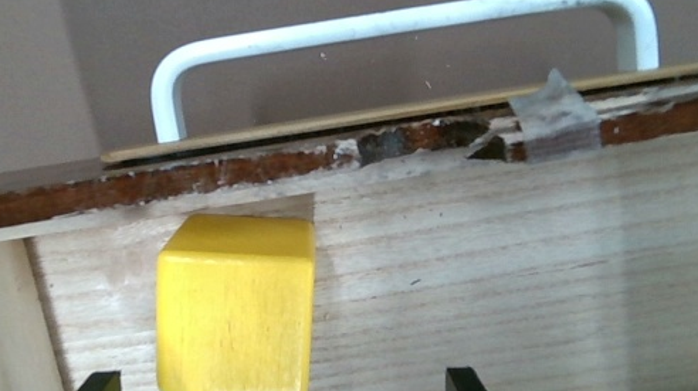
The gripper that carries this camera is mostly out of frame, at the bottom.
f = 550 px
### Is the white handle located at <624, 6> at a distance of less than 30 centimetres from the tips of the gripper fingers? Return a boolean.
true

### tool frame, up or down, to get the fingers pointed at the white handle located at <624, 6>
up

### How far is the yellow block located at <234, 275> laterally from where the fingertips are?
left: 0.5 inches

